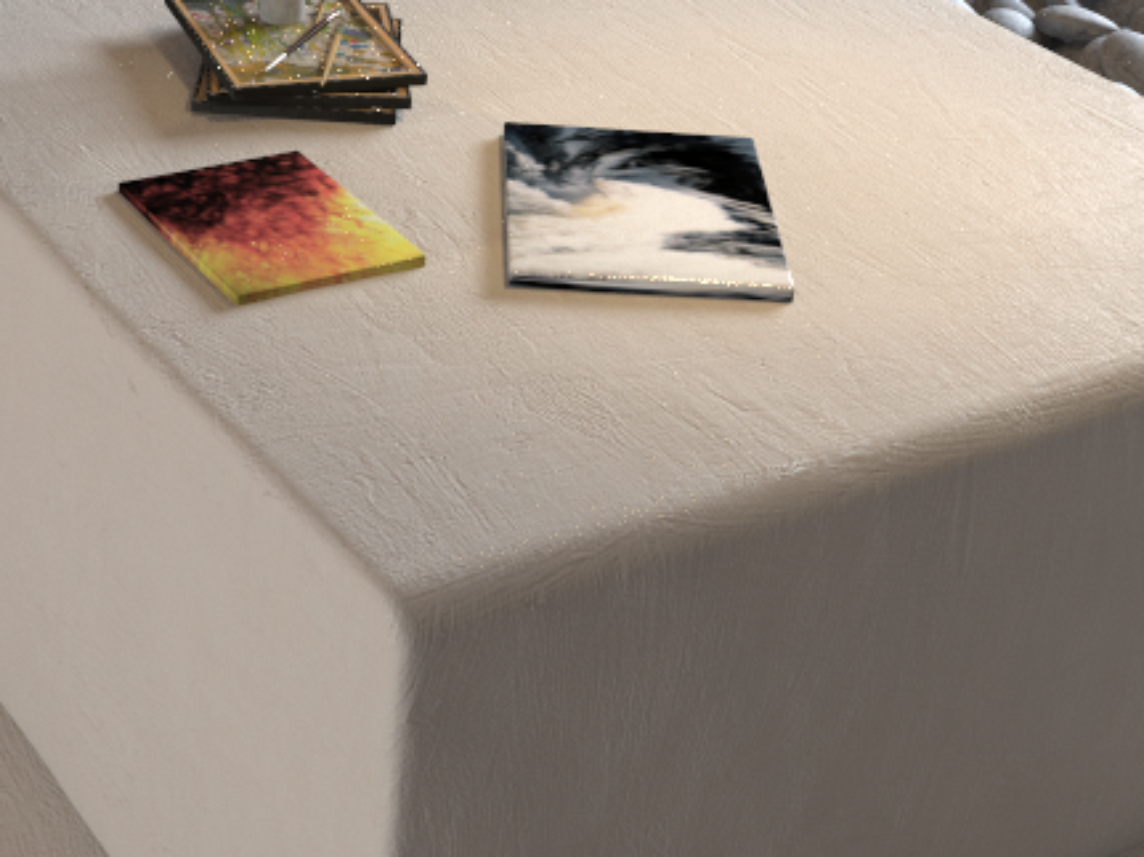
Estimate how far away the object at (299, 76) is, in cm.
252.3
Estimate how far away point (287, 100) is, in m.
2.521
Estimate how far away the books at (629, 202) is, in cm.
229.0
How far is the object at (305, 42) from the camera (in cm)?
250.1
